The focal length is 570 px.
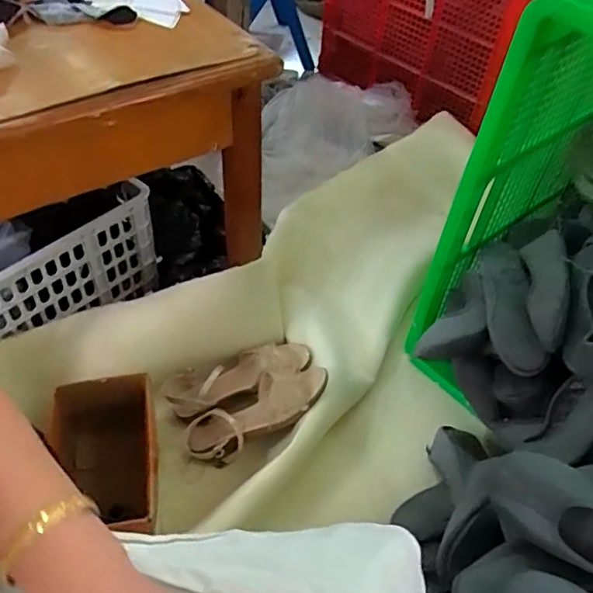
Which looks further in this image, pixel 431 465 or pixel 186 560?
pixel 431 465

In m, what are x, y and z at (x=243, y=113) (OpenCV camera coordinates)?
(-0.065, -0.225, 0.699)

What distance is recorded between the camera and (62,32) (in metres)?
0.71

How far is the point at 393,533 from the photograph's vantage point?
46.2 centimetres

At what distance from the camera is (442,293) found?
3.200 feet

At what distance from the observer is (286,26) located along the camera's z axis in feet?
6.48

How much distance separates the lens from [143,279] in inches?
42.60

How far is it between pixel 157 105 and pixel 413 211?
88.1cm

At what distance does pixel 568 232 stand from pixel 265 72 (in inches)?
25.00

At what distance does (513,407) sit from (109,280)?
70.8 cm

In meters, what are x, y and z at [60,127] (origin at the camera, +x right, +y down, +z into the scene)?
(-0.239, -0.171, 0.575)

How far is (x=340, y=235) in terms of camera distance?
1.33m

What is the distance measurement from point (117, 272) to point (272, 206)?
1.632ft

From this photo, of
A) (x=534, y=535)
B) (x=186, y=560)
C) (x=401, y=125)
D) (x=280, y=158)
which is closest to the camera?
(x=186, y=560)

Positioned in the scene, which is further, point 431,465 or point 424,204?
point 424,204

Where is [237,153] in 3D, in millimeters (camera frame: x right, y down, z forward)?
(-79, -190, 755)

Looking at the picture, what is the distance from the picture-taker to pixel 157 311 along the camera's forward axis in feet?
3.12

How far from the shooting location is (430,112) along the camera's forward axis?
62.77 inches

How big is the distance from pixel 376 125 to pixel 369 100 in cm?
7.1

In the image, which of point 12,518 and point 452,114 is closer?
point 12,518

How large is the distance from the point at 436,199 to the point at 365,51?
0.53 metres

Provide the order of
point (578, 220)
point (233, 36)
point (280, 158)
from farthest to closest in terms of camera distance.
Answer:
point (280, 158)
point (578, 220)
point (233, 36)

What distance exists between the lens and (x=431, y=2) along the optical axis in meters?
1.42
